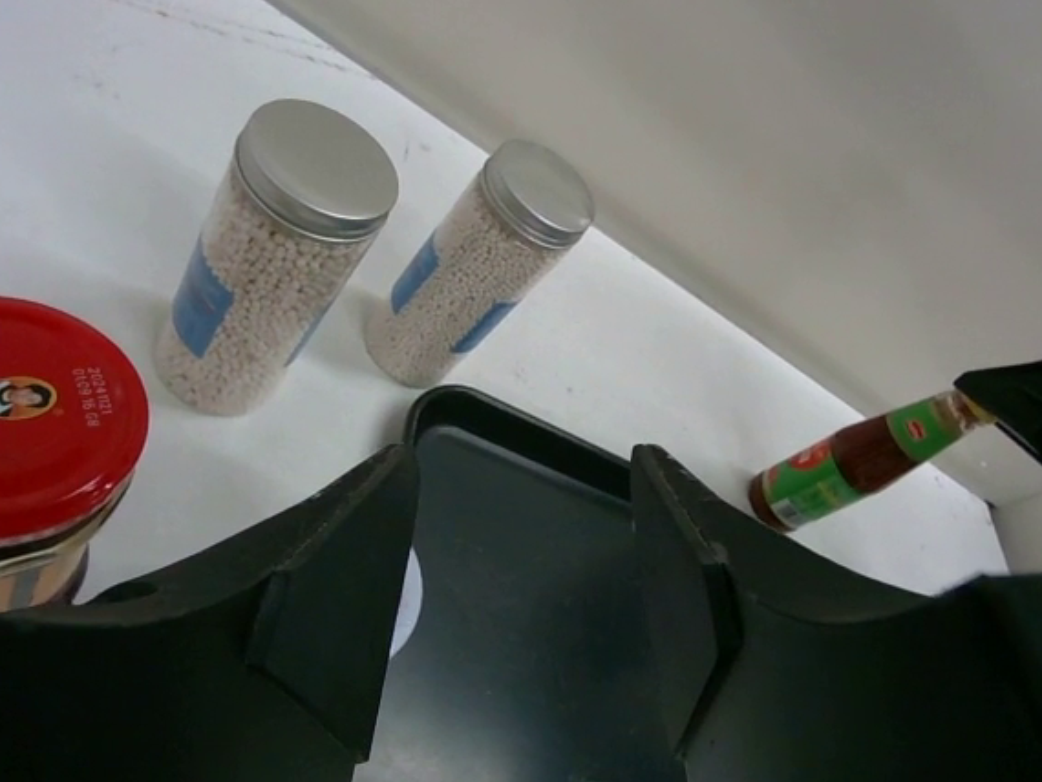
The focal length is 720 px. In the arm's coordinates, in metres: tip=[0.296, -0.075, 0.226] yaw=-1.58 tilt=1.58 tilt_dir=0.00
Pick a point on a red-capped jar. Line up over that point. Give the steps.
Red-capped jar: at (46, 417)
Spot straight below the gripper: (208, 704)
Gap right in the image: about -0.086 m
Gap up in the image: about 0.022 m
Image right, in the arm's axes = (cos(yaw), sin(yaw)) = (cos(-1.58), sin(-1.58)) = (-0.009, -1.000)
Image up, in the arm's axes = (-sin(yaw), cos(yaw)) = (1.000, -0.009)
Move = gap right * image right + gap up * image up = -0.086 * (-0.009, -1.000) + 0.022 * (1.000, -0.009) = (0.023, 0.086) m
Target = tip + move = (0.296, -0.075) + (0.023, 0.086) = (0.319, 0.011) m
Distance to move = sqrt(0.023^2 + 0.086^2) = 0.089 m
Lined up before the move (within 0.02 m)? 0.089 >= 0.02, so no
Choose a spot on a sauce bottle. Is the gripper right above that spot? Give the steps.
Sauce bottle: at (849, 468)
Spot straight below the gripper: (208, 704)
Gap right in the image: about 0.367 m
Gap up in the image: about 0.200 m
Image right, in the arm's axes = (cos(yaw), sin(yaw)) = (cos(-1.58), sin(-1.58)) = (-0.009, -1.000)
Image up, in the arm's axes = (-sin(yaw), cos(yaw)) = (1.000, -0.009)
Move = gap right * image right + gap up * image up = 0.367 * (-0.009, -1.000) + 0.200 * (1.000, -0.009) = (0.197, -0.369) m
Target = tip + move = (0.296, -0.075) + (0.197, -0.369) = (0.493, -0.444) m
Distance to move = sqrt(0.197^2 + (-0.369)^2) = 0.418 m
Lined up (within 0.02 m)? 0.418 >= 0.02, so no
